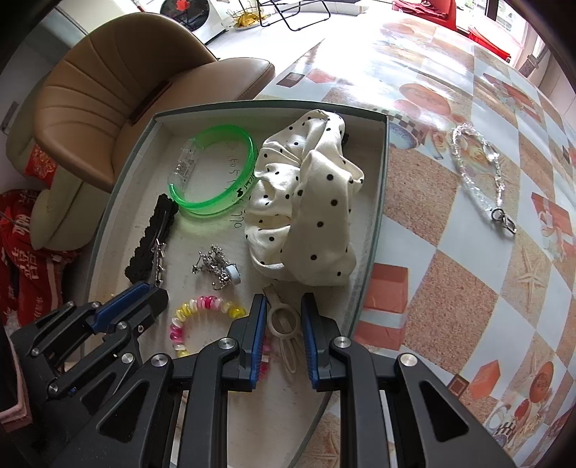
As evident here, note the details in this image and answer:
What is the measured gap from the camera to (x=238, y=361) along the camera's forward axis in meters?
0.073

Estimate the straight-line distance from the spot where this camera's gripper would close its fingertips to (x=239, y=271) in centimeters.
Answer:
3.7

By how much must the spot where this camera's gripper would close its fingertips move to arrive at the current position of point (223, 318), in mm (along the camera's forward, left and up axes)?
(9, 40, -12)

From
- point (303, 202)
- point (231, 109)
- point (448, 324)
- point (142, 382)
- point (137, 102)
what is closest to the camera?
point (142, 382)

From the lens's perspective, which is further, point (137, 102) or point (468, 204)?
point (137, 102)

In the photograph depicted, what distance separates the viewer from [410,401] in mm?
45

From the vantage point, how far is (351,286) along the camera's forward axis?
0.124 metres

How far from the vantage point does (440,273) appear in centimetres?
11.5

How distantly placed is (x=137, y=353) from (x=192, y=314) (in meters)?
0.057

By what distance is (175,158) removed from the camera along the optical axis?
18.4 cm

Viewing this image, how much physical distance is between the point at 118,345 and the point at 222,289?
0.078 m

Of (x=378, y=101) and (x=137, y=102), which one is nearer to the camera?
(x=378, y=101)

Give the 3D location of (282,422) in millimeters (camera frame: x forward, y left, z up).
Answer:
(115, 0, -119)

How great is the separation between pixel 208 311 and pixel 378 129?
0.538 ft

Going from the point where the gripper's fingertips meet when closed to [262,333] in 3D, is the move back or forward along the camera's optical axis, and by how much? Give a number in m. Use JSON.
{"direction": "back", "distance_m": 0.037}

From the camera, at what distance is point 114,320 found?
0.103m

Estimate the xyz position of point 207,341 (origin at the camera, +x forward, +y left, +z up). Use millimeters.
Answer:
(138, 52, -66)

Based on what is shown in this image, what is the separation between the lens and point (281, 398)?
119 millimetres

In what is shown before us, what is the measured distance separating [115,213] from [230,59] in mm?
531

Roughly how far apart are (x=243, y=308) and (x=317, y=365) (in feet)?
0.247

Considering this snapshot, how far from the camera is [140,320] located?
4.44 inches

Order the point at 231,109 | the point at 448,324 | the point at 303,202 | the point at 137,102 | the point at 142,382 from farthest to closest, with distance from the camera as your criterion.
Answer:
the point at 137,102, the point at 231,109, the point at 448,324, the point at 303,202, the point at 142,382

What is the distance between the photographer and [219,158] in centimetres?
16.7

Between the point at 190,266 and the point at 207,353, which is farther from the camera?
the point at 190,266

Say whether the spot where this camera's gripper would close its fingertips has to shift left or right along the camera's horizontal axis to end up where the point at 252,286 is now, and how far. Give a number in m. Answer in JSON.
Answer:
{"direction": "left", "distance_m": 0.020}

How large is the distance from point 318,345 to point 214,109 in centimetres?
18.0

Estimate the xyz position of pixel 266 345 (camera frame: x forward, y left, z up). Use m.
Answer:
(0.128, 0.010, -0.062)
